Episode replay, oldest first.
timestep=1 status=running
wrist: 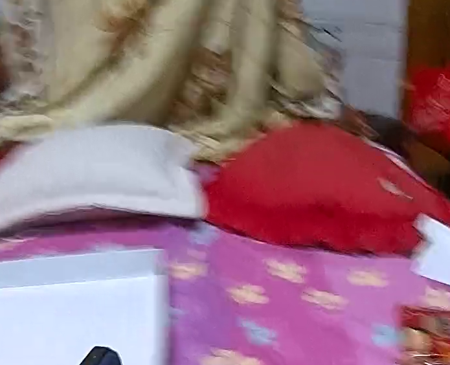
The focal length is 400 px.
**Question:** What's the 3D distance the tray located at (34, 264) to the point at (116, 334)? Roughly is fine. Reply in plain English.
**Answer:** roughly 0.15 m

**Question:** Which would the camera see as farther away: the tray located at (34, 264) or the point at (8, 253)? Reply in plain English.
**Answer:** My answer is the point at (8, 253).

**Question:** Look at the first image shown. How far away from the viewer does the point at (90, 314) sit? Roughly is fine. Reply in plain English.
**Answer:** Close to 0.39 m.

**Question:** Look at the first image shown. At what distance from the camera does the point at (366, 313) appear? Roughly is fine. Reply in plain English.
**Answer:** It's 0.37 m away.

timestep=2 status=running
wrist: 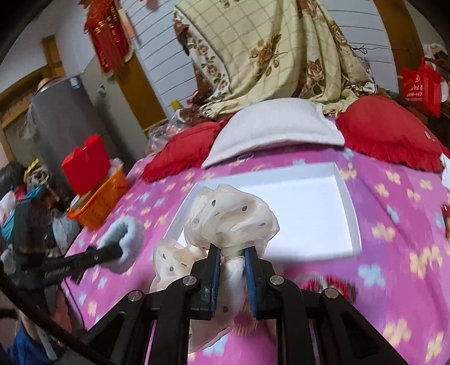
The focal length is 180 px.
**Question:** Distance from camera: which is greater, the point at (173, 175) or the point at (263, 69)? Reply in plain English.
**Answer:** That would be the point at (263, 69).

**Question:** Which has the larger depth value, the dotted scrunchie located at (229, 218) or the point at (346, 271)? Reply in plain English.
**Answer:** The more distant is the point at (346, 271).

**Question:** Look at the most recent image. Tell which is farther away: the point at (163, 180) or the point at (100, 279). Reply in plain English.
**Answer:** The point at (163, 180) is the more distant one.

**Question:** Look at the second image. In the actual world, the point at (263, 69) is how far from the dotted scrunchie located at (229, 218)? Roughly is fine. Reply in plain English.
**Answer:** It comes to 0.98 m.

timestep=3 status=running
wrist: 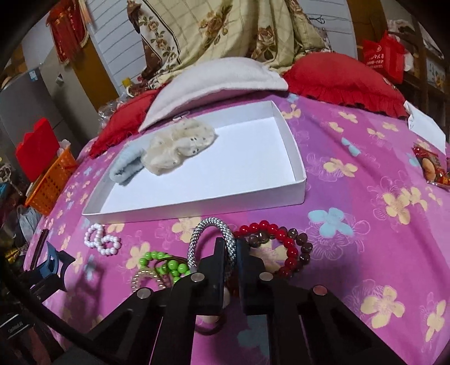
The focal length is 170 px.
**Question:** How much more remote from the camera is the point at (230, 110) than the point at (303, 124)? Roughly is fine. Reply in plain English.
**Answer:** Around 0.04 m deeper.

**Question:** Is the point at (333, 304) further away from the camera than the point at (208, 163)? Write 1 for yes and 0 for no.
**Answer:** 0

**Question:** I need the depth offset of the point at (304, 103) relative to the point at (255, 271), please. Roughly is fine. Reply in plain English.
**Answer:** The point at (304, 103) sits 0.20 m further back.

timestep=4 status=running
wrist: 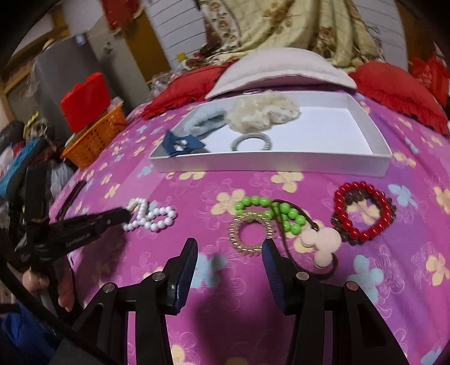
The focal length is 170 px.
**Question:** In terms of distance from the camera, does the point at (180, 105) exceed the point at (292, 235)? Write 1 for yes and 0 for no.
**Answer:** 1

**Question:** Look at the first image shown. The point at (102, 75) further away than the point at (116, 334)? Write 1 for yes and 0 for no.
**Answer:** 1

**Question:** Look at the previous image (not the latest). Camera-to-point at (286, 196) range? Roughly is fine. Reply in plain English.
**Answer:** Its depth is about 0.15 m.

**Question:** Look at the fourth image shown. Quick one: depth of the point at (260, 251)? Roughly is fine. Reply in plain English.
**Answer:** Depth: 0.14 m.

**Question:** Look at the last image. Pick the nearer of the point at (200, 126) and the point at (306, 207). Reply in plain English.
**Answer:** That would be the point at (306, 207).

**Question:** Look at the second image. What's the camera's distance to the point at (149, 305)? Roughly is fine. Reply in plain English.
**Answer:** About 0.06 m.

